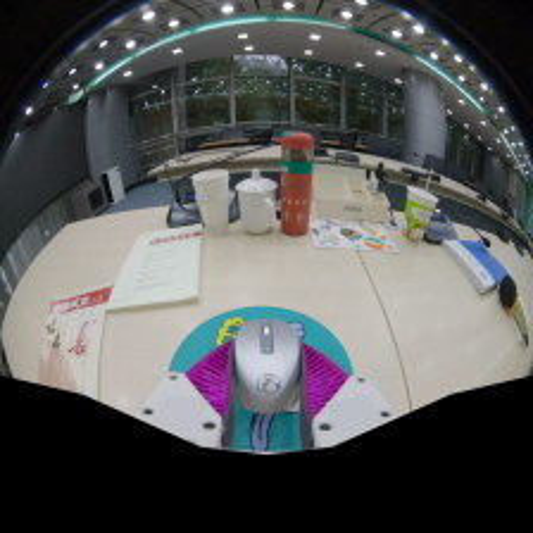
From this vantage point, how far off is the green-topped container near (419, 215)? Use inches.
14.9 inches
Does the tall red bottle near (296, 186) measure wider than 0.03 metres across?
yes
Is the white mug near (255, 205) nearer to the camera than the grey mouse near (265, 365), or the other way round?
the grey mouse
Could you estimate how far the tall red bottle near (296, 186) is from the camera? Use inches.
15.4 inches
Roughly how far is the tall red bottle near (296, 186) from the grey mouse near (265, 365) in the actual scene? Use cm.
34.9 centimetres
